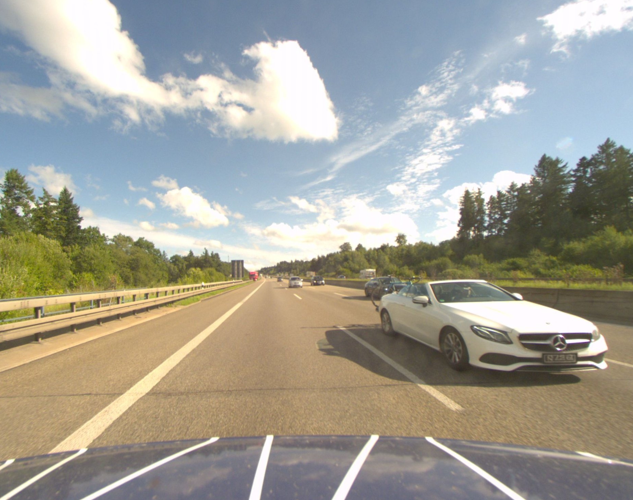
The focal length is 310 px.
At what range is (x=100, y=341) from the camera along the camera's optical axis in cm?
748

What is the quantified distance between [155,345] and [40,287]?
23746 mm

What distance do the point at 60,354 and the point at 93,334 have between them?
2422 mm

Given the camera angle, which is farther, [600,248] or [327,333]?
[600,248]

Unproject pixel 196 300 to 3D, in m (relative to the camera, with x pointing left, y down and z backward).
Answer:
(8.09, 3.37, -19.54)

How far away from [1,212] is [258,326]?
7049cm

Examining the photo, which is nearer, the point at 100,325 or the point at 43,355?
the point at 43,355

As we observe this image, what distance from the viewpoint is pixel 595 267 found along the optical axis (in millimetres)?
67450

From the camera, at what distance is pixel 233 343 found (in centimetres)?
753

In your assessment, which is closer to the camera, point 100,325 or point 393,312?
point 393,312

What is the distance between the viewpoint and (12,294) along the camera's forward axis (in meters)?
11.6

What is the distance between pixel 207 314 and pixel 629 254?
259 feet

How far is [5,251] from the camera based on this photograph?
72.4 feet

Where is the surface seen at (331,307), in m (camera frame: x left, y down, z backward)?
(-0.69, 3.01, -16.14)

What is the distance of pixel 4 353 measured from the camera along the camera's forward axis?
571 cm

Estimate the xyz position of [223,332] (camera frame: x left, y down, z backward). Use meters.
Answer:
(2.93, 2.55, -9.10)

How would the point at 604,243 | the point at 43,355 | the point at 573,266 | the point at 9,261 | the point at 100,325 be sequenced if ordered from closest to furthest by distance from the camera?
the point at 43,355
the point at 100,325
the point at 9,261
the point at 573,266
the point at 604,243

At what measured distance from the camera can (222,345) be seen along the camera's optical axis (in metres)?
7.28

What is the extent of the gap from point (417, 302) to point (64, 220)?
260ft

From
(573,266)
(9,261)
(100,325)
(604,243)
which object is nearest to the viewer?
(100,325)

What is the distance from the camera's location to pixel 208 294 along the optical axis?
82.3 feet

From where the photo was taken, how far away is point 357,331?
947 centimetres

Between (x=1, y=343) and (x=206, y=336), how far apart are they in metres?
4.50
